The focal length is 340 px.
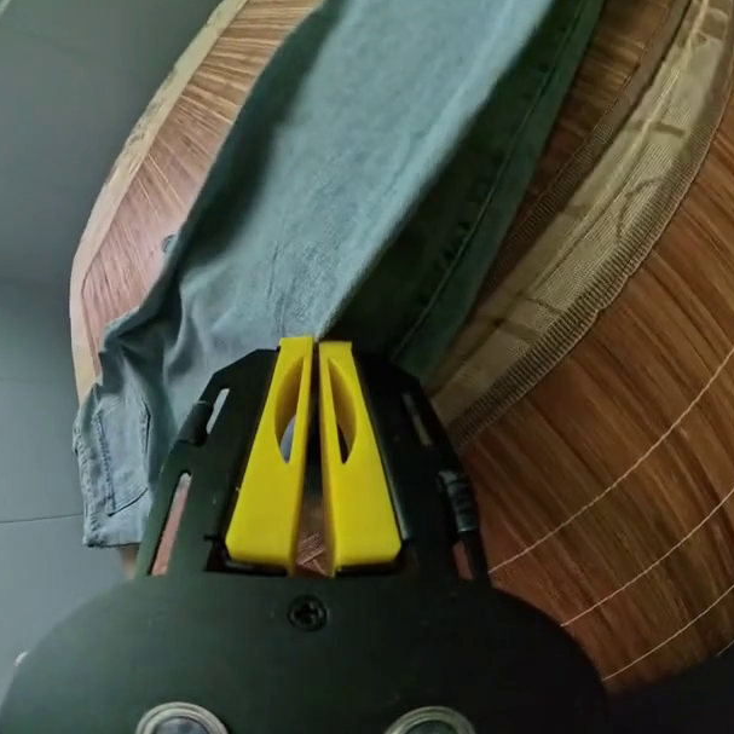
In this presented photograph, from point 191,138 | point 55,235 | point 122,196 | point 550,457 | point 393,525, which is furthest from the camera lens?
point 55,235

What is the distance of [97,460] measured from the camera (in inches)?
14.80

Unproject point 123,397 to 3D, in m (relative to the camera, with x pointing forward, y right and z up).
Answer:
(0.381, -0.323, -0.045)

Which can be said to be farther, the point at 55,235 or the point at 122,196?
the point at 55,235

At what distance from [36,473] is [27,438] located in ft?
0.45

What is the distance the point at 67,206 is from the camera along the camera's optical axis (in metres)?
0.91

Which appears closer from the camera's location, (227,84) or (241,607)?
(241,607)

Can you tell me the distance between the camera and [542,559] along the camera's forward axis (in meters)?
0.17

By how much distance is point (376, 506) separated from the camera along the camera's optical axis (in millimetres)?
74

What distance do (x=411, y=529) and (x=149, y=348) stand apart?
0.37 meters

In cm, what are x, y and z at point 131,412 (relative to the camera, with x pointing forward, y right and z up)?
(37.0, -30.1, -6.4)

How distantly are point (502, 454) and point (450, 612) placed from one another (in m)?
0.14

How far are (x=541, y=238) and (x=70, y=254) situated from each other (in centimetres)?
172.7

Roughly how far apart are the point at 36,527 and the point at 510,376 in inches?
45.51

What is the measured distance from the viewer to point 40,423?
2.605ft

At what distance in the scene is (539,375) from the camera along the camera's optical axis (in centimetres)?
17.3

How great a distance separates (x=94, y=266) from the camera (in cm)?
55.1

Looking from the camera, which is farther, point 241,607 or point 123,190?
point 123,190

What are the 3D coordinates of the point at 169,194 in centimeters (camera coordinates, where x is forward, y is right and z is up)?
(40.9, -28.6, 25.9)

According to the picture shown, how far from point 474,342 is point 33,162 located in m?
1.52

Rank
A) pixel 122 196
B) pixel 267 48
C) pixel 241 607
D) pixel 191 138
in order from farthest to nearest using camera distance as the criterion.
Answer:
pixel 122 196 > pixel 191 138 > pixel 267 48 > pixel 241 607

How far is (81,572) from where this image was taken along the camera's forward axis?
0.62m

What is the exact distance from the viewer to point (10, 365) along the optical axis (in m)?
0.80
